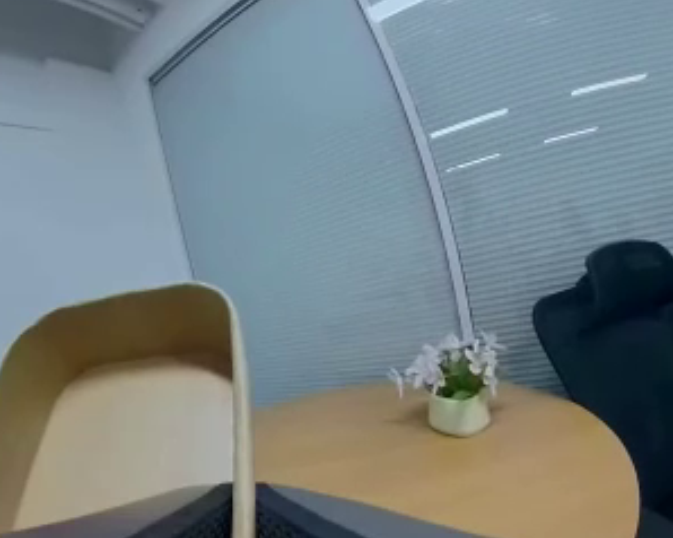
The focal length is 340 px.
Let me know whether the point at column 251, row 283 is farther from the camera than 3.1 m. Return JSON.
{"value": false}
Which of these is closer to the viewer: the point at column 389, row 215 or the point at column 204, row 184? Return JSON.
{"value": "point at column 389, row 215"}
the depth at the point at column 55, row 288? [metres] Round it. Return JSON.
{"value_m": 1.0}
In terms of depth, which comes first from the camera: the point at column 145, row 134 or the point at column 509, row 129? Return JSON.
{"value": "point at column 509, row 129"}
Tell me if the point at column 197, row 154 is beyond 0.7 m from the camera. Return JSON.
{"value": true}
